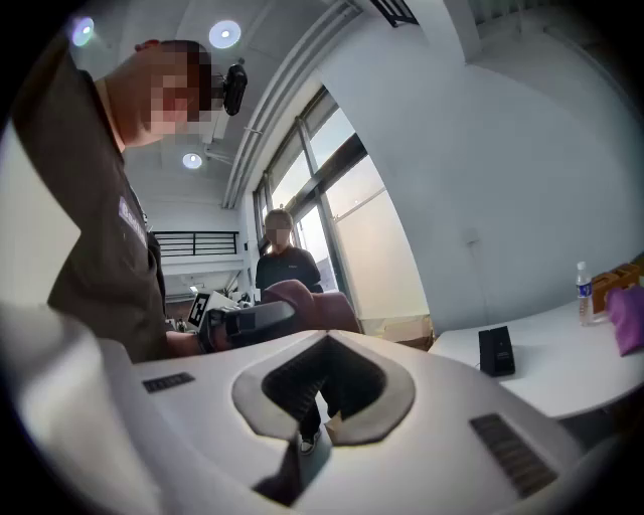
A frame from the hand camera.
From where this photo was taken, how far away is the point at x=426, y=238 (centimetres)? 83.4 centimetres
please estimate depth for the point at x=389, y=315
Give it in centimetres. 137.0 centimetres
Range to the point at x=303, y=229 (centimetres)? 234.3 centimetres
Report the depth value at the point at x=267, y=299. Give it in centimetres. 19.0 centimetres
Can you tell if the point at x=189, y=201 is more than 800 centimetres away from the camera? No
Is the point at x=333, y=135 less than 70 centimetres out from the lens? No
